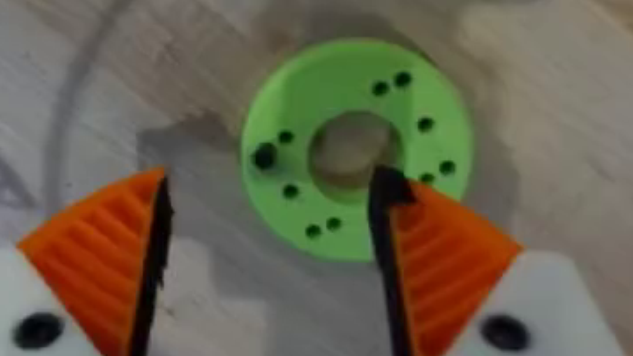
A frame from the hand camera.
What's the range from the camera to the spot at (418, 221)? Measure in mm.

about 186 mm

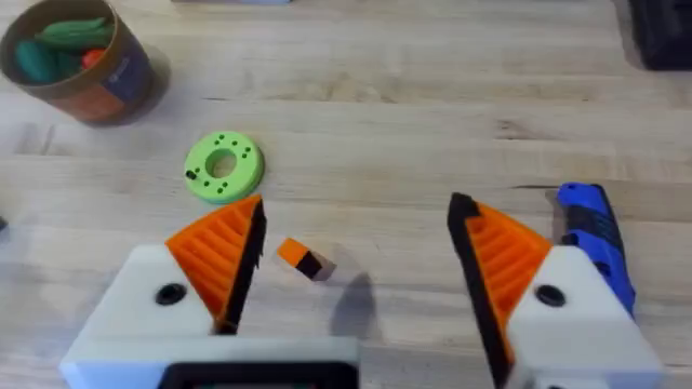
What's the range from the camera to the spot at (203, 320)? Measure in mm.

about 131 mm

